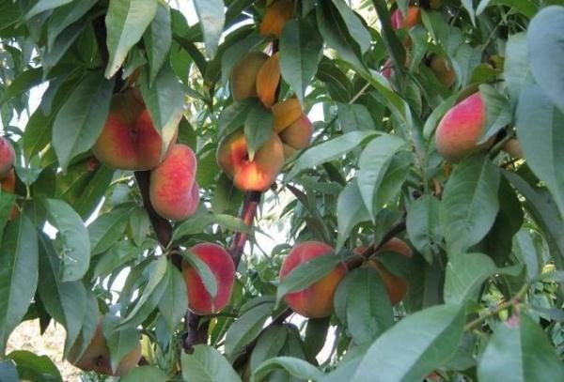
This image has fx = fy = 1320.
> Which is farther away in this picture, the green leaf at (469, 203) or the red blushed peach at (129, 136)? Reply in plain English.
In this photo, of the green leaf at (469, 203) and the red blushed peach at (129, 136), the more distant one is the red blushed peach.
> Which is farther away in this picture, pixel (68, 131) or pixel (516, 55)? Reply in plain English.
In this photo, of pixel (68, 131) and pixel (516, 55), the more distant one is pixel (68, 131).
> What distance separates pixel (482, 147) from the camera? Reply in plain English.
The z-distance from the camera to pixel (482, 147) is 108.5 cm.
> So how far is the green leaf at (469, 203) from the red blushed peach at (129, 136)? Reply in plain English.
Measured point to point, the green leaf at (469, 203) and the red blushed peach at (129, 136) are 37.0 cm apart.
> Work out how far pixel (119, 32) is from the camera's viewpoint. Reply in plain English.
Pixel (119, 32) sits 106.1 cm from the camera.
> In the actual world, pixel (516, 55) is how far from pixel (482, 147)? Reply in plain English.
Between pixel (516, 55) and pixel (482, 147), the distance is 9.7 cm.
